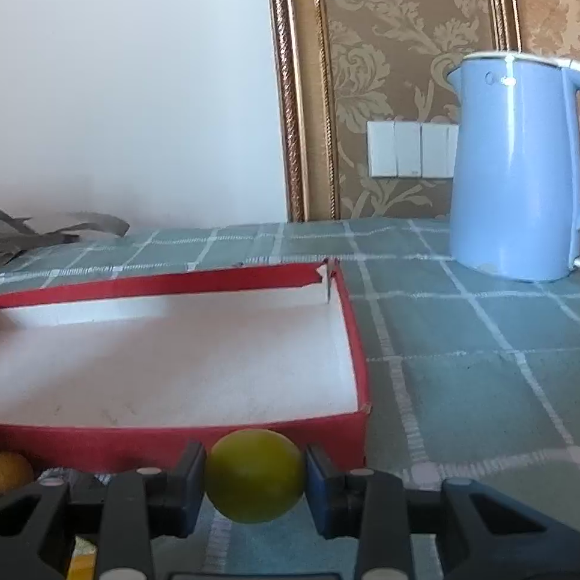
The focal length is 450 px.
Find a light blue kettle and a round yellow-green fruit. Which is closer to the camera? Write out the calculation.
Light blue kettle: pixel (527, 173), depth ≈ 35.4 cm
Round yellow-green fruit: pixel (256, 483), depth ≈ 12.0 cm
Comparison: 12.0 < 35.4
Answer: round yellow-green fruit
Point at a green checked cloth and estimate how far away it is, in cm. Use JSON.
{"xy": [537, 395], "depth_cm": 22.8}
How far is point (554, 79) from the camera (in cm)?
30.1
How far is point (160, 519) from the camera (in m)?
0.090
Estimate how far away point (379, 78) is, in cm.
58.3
